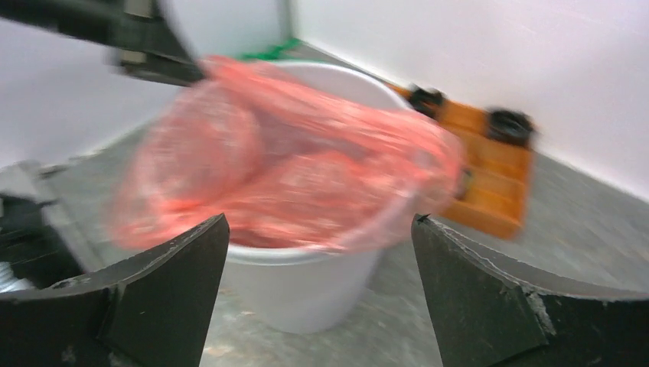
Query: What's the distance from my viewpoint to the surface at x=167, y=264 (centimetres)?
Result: Approximately 9.2 centimetres.
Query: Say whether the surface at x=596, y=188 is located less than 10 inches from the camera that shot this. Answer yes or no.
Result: no
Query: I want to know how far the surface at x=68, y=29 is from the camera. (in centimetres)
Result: 29.5 centimetres or so.
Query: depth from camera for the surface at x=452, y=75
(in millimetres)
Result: Somewhere near 715 millimetres.
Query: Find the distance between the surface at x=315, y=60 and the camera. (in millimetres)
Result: It's about 873 millimetres away.
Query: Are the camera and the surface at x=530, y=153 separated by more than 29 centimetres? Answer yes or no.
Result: yes
